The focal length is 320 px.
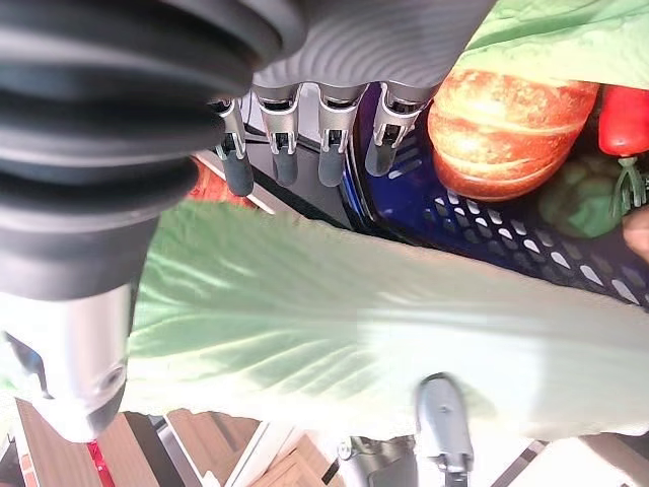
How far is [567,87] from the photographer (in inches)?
9.89

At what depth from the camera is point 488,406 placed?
13.5cm

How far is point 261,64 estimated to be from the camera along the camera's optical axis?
6.3 centimetres

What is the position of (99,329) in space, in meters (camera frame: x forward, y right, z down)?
(0.066, -0.042, 0.014)

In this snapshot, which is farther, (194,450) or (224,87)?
(194,450)

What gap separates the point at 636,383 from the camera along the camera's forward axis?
0.13 meters

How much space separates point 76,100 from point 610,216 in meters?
0.44

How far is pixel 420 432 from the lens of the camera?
128 millimetres

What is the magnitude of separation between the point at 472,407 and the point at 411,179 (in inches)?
12.96

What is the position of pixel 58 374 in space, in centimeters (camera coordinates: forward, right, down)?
(6.7, -5.2, 2.4)

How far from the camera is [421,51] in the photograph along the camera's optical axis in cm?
8.2

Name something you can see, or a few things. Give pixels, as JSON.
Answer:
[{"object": "pumpkin", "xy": [506, 117]}]

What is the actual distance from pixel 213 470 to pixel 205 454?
2.8cm

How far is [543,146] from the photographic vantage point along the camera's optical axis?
0.921ft

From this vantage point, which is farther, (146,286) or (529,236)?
(529,236)

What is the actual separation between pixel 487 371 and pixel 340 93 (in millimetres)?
127

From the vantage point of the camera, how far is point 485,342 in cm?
13.3

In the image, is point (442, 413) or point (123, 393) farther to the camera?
point (442, 413)
